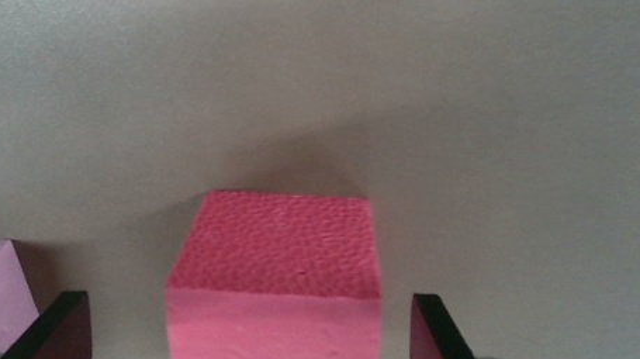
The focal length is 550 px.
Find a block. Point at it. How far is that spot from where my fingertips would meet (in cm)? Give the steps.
Where the fingertips would meet: pixel (250, 324), depth ≈ 16.4 cm
Block: pixel (274, 275), depth ≈ 15.6 cm
Ahead = object depth − fingertip depth = 15.6 − 16.4 = -0.8 cm
Right of the fingertips ≈ 0.8 cm
Down from the fingertips ≈ -1.7 cm
Distance = √(ahead² + right² + down²) = √((-0.8)² + 0.8² + (-1.7)²) = 2.0 cm
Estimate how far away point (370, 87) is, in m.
0.187
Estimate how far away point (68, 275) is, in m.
0.225
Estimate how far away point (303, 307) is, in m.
0.148
